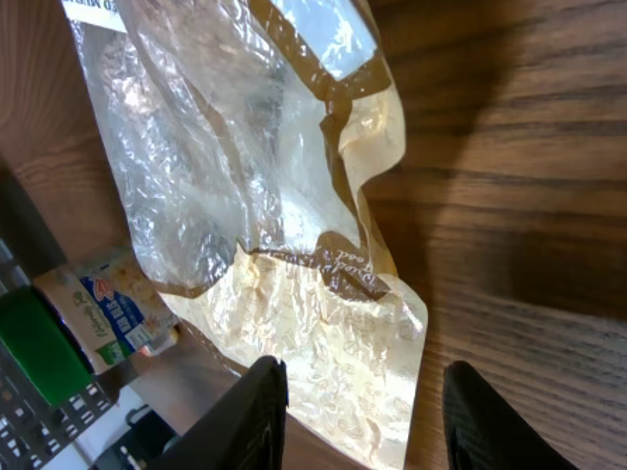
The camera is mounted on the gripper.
Lateral shift needed to align the end effector with the bottle? Use a full sentence.
=> The lateral move that lines the hand up with the bottle is 159 mm left.
What is the forward (approach-axis) distance from the jaw tips to the bottle? Use a full sentence.
=> The forward distance from the fingertips along the gripper's axis to the bottle is 130 mm.
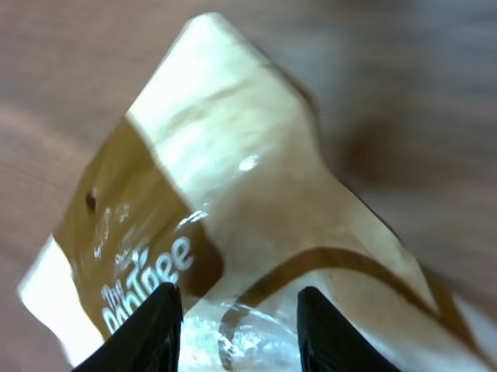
Lateral shift needed to align the end effector with the packet at (212,209)? Use a full sentence.
=> The lateral move that lines the hand up with the packet at (212,209) is 12 mm left.
What is the forward (approach-axis) distance from the jaw tips to the packet at (212,209)? Use a full sentence.
=> The forward distance from the fingertips along the gripper's axis to the packet at (212,209) is 34 mm.
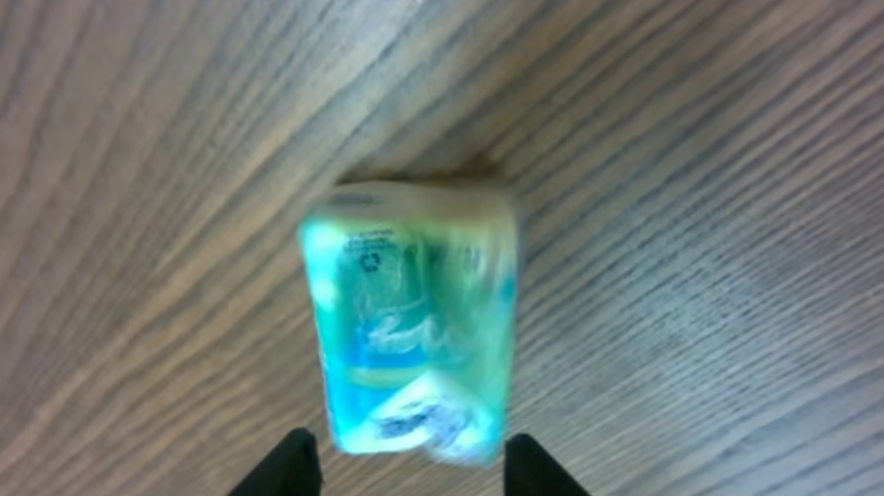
Lateral shift needed to align the end effector with the teal packet? Use a full sentence.
=> The lateral move that lines the hand up with the teal packet is 2 mm left.
What is the forward (approach-axis) distance from the jaw tips to the teal packet? Use a full sentence.
=> The forward distance from the fingertips along the gripper's axis to the teal packet is 30 mm.
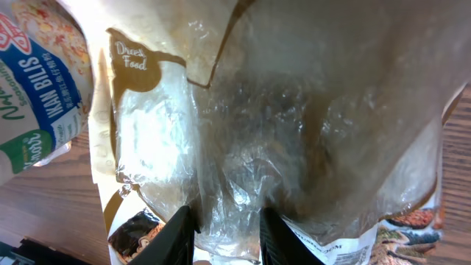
Lateral shift needed to align the end effector with the packet at (46,85)? Use a full sentence.
=> The lateral move that lines the hand up with the packet at (46,85) is 65 mm left.
What is the forward (approach-axis) distance from the jaw tips to the packet at (46,85)? Use a full sentence.
=> The forward distance from the fingertips along the gripper's axis to the packet at (46,85) is 9 mm.
